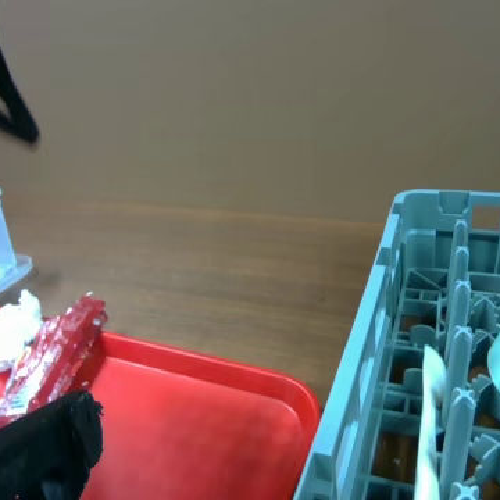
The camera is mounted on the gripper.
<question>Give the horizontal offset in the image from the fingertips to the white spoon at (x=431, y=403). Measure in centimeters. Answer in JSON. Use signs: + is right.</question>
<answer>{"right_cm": 7.4}</answer>
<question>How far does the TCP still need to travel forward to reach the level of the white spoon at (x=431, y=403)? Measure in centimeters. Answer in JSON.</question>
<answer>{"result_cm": 14.6}</answer>
